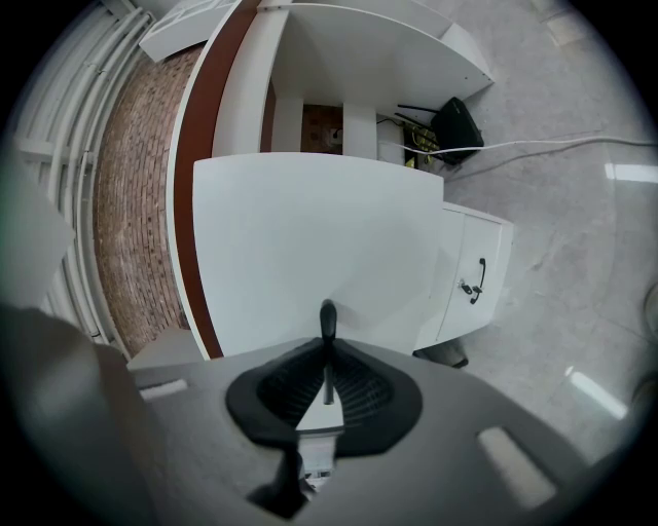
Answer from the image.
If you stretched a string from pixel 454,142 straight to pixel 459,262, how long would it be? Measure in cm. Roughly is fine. 51
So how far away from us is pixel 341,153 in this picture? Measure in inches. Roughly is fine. 27
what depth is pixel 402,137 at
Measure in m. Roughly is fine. 0.65
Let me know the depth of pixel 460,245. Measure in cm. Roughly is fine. 25
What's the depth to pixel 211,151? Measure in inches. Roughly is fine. 7
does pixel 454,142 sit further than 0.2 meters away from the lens Yes
